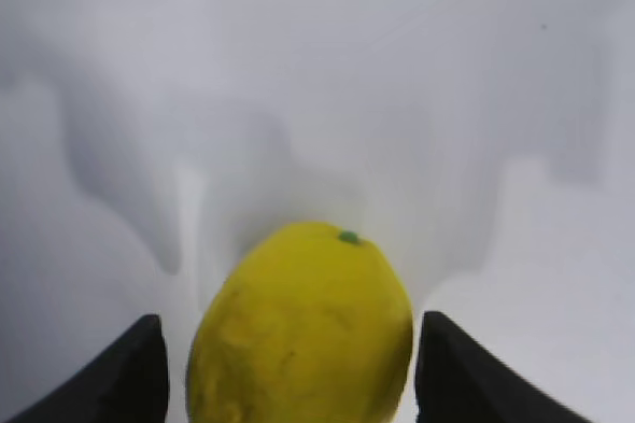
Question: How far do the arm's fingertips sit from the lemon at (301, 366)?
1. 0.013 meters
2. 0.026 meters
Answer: 2.

